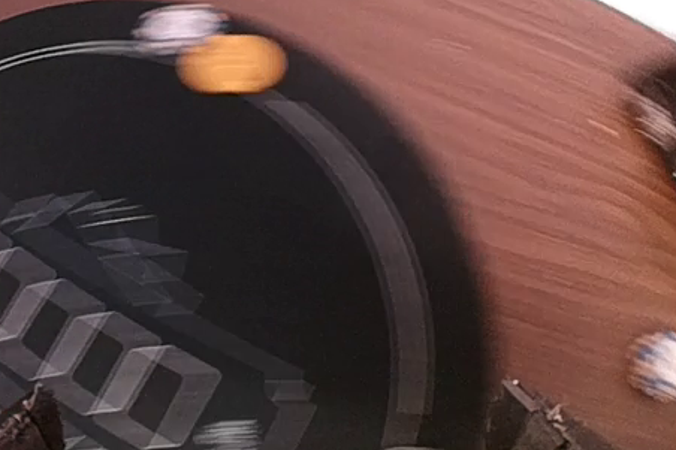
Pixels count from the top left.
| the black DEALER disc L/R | left |
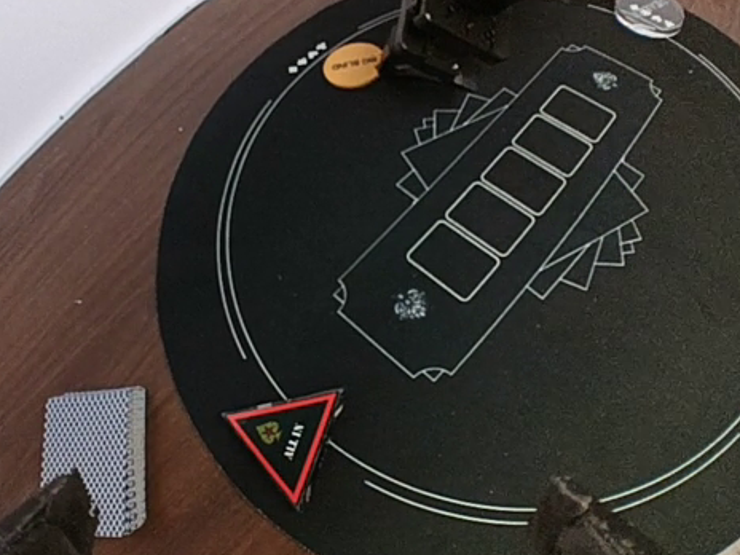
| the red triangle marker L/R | left |
